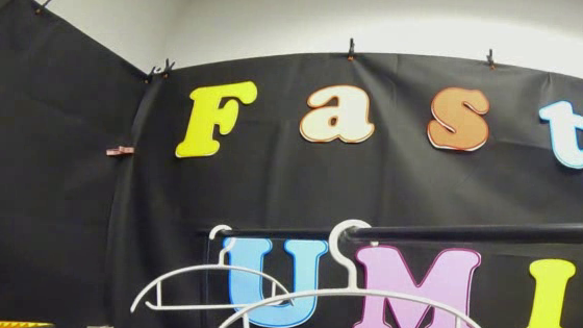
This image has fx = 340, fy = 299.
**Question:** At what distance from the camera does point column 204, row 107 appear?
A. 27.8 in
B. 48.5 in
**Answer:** B

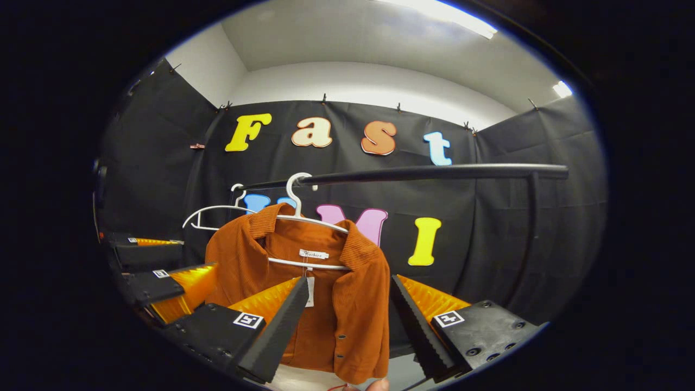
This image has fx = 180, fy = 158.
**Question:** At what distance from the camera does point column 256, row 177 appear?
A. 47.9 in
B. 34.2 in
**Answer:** B

